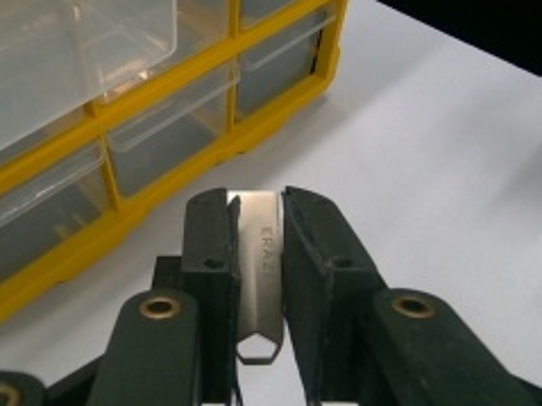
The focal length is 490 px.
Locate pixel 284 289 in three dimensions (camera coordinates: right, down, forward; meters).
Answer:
(0.002, 0.016, 0.096)

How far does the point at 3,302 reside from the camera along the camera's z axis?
306 millimetres

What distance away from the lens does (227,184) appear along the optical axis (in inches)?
16.59

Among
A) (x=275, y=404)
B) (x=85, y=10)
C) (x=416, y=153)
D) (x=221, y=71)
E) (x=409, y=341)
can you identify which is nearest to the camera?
(x=409, y=341)

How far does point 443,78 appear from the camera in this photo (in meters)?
0.54

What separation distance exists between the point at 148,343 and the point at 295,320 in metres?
0.03

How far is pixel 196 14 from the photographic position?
30.9cm

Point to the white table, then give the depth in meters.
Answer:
(461, 212), 0.432 meters

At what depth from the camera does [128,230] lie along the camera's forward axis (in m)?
0.37

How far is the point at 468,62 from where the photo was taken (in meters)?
0.56

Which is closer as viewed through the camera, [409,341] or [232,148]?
[409,341]

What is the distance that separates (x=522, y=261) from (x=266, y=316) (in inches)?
14.56

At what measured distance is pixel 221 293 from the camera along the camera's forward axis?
0.08m

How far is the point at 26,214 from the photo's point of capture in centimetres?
29.4

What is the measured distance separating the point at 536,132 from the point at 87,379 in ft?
1.71

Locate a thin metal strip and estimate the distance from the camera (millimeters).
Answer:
(259, 271), 95 millimeters

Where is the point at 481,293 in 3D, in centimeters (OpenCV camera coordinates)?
(15.3, 6.7, 38.5)

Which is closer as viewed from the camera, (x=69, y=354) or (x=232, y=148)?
(x=69, y=354)

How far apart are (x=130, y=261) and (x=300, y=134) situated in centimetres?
20.1
